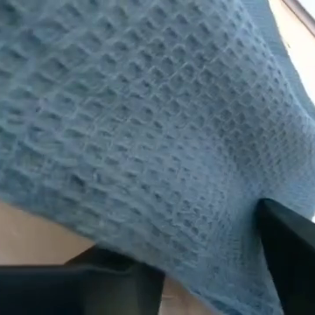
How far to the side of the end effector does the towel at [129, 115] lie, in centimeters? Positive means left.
2.5
